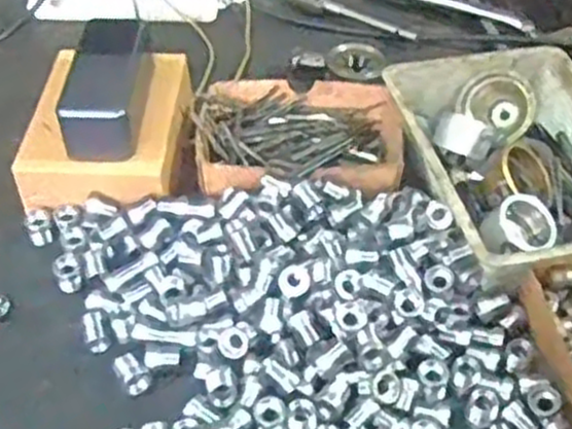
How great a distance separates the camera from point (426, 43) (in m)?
0.840

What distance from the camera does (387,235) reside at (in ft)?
1.933

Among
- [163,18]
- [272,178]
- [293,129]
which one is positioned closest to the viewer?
[272,178]

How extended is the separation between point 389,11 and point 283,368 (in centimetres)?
52.5

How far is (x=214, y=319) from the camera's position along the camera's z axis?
1.864 feet

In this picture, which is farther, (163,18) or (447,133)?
(163,18)

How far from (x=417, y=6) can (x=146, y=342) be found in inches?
21.58

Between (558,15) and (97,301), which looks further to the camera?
(558,15)

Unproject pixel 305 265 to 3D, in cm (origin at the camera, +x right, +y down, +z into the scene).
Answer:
(1.4, 3.6, 56.0)

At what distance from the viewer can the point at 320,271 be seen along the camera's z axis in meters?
0.555

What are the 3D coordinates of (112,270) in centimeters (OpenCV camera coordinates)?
(-13.2, 4.2, 61.1)

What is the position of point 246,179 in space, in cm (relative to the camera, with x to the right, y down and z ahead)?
(-3.1, -2.8, 63.2)

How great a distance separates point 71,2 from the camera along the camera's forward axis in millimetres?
876

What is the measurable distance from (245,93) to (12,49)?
30.0 cm

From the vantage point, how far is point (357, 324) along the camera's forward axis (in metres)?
0.541

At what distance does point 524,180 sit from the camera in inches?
25.64

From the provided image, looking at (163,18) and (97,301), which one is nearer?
(97,301)

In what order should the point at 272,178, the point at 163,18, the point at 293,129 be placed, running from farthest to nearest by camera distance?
the point at 163,18, the point at 293,129, the point at 272,178

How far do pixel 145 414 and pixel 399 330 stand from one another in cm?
17.9

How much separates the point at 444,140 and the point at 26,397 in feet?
1.250

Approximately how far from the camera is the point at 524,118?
0.701m

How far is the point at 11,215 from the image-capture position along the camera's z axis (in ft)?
2.139

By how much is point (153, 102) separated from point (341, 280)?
0.788ft
